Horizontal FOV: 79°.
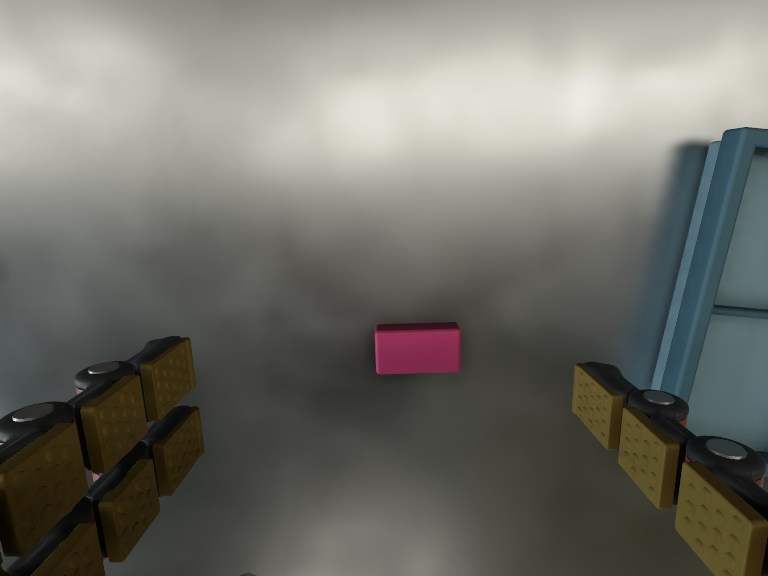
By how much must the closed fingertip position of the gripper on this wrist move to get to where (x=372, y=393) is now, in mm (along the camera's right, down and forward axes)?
(-7, 22, 93)

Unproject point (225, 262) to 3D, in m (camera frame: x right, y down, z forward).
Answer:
(-0.082, -0.013, 0.241)

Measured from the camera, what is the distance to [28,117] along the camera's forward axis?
0.225m

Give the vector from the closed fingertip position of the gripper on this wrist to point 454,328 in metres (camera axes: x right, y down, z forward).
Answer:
(0.036, -0.016, 0.071)

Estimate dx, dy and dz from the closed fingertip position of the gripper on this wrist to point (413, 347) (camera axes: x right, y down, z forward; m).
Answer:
(0.015, -0.006, 0.071)

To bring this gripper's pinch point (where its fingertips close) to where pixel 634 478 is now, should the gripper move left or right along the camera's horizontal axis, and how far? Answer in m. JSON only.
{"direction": "right", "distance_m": 0.067}

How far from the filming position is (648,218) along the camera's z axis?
0.235 m

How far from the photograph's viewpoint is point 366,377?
10.06 inches

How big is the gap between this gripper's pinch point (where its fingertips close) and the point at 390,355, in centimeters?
7.3

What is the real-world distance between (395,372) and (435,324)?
33mm

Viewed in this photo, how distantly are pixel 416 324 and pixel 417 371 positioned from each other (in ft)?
0.080

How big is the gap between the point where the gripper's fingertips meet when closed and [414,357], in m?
0.074

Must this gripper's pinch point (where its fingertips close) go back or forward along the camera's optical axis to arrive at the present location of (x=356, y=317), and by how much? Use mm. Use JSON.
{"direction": "forward", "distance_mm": 83}

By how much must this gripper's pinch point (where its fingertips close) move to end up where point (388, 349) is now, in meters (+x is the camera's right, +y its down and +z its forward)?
(0.002, -0.005, 0.072)

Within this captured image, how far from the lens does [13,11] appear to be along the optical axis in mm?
215

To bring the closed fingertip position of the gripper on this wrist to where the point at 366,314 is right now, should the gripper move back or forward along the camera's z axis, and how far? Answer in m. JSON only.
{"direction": "forward", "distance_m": 0.082}

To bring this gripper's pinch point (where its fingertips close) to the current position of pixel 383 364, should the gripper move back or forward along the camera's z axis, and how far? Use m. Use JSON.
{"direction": "forward", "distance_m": 0.074}

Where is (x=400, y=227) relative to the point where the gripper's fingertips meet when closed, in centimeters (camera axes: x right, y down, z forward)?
(0.8, -6.7, 7.2)

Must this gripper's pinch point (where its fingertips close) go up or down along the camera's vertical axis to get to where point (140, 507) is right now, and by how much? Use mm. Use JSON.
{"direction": "down", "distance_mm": 24}

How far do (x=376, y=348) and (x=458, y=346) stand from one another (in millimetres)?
42
